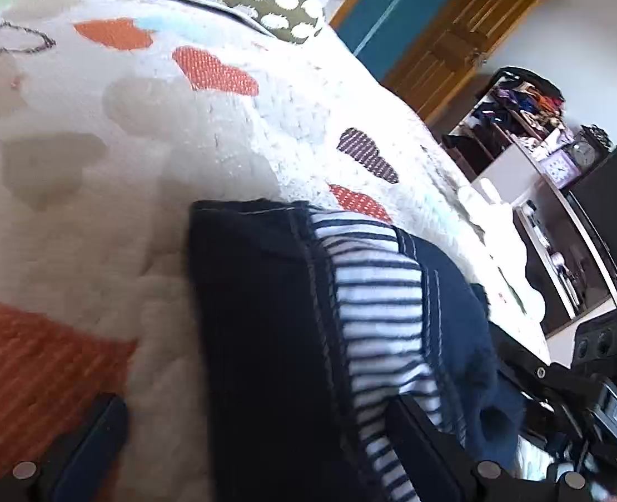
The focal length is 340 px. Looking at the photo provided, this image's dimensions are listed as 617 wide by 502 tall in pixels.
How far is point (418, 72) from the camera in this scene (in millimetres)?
2536

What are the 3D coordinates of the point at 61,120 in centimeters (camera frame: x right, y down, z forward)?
(-13.6, -8.3, 15.0)

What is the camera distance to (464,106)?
6.967 ft

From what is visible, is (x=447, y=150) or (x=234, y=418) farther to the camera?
(x=447, y=150)

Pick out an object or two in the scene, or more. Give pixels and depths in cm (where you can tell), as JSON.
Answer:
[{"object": "pants", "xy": [288, 372], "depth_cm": 10.6}, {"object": "heart-patterned quilt", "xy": [38, 194], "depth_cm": 11.6}, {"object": "wooden door", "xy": [455, 33]}]

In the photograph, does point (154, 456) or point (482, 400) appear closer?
point (154, 456)

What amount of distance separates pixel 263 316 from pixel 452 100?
2.644 m

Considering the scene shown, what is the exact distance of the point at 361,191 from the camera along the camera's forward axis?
27.9cm

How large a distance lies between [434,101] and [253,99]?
8.106 ft

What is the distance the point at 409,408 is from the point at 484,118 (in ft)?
7.564

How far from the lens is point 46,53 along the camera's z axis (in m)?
0.183

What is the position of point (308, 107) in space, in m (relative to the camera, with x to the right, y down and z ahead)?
(0.004, -0.150, 0.337)

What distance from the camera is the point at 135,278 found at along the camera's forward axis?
4.82 inches

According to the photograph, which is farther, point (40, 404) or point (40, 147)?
point (40, 147)

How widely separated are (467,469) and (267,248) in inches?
3.89

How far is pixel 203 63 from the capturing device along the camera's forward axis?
276mm

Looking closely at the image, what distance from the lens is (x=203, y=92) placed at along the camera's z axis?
0.791 ft

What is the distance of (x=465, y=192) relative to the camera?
14.19 inches
